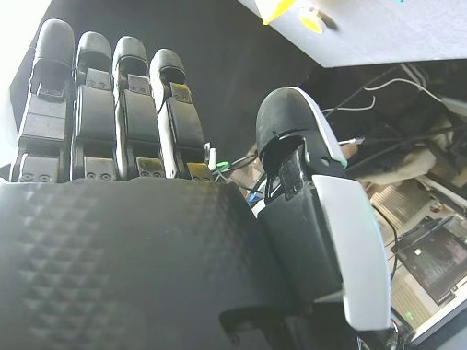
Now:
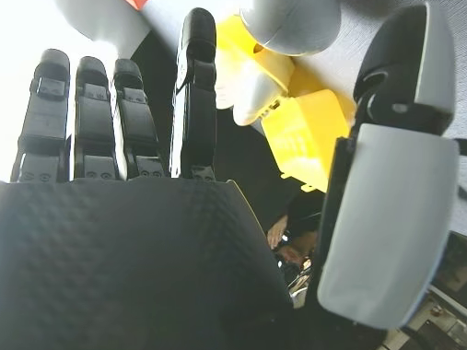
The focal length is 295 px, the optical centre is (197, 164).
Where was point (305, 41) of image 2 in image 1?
out of view
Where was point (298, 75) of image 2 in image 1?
out of view
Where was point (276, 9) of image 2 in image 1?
out of view
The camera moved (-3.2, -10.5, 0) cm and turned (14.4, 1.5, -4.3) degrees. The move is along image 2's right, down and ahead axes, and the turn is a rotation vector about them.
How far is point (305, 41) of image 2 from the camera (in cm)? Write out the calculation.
Same point in image 1: out of view, so can't triangulate
Estimated depth ≈ 14.1 cm
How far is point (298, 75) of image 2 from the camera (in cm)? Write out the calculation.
Same point in image 1: out of view, so can't triangulate
Estimated depth ≈ 26.7 cm
